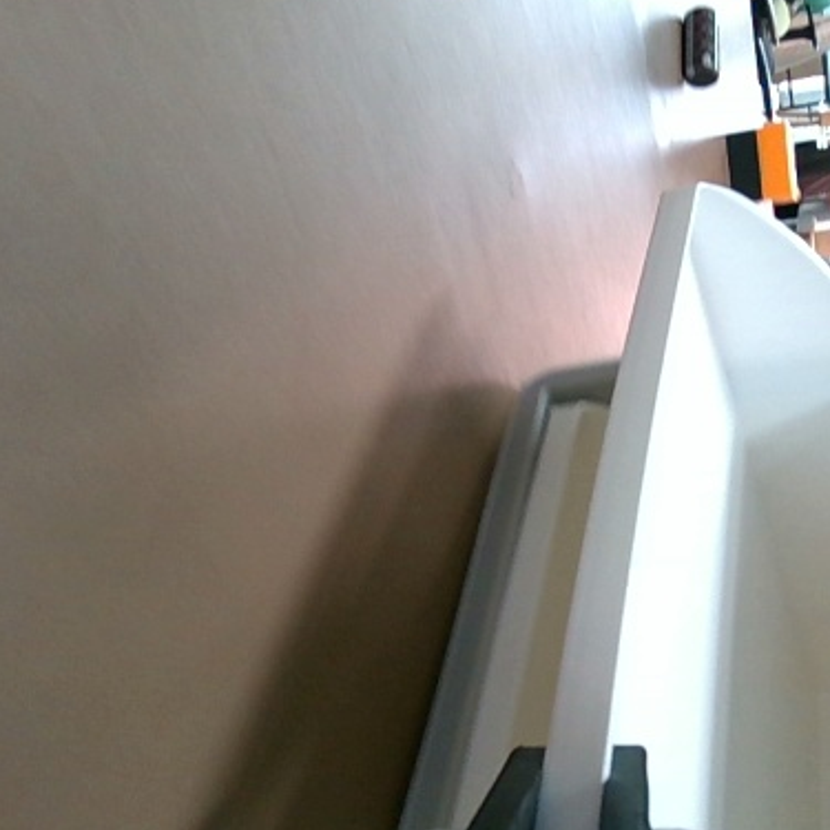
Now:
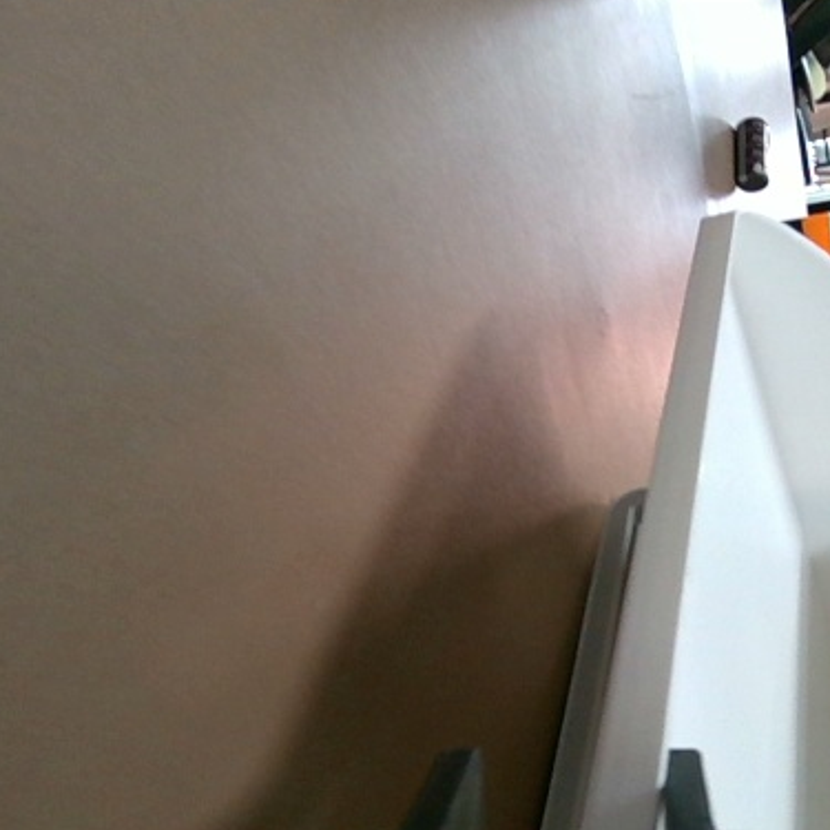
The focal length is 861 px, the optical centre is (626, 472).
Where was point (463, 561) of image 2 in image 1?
[314, 414]
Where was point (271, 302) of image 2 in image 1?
out of view
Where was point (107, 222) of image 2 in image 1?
out of view
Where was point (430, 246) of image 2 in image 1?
[265, 23]
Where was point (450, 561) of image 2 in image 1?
[294, 410]
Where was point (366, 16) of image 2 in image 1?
out of view
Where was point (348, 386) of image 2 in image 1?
[130, 161]
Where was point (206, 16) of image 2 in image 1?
out of view
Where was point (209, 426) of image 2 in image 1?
out of view
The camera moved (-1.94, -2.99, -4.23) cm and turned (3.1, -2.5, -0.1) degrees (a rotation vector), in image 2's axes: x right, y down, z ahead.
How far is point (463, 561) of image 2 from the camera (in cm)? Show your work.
In image 1: (314, 414)
Lens distortion: small
Without the rotation = (314, 414) rotated by (-3.1, 2.5, 0.1) degrees = (357, 461)
Disparity in x = 357 - 463 = -106 px
Pixels from centre = 357 - 626 = -269 px
Depth = (focal length * move right - pixels from centre * move ahead) / disparity = (861 * (-1.94) - (-269) * (-4.23)) / (-106) = (-1670.34 - 1137.87) / (-106) = -2808.21 / (-106) = 26.5 cm
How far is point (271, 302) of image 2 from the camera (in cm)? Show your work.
In image 1: out of view, so can't triangulate
Depth ≈ 19.1 cm
